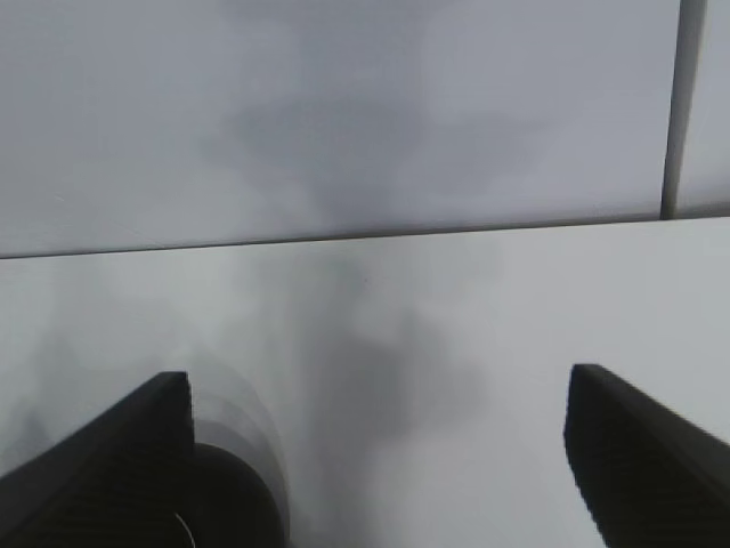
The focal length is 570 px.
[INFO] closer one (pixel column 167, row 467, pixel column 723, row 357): pixel column 167, row 467
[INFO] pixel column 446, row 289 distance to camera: 40.7 centimetres
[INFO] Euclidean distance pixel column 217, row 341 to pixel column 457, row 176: 22.6 centimetres
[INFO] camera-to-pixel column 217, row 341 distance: 44.6 centimetres
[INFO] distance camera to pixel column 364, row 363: 40.3 centimetres
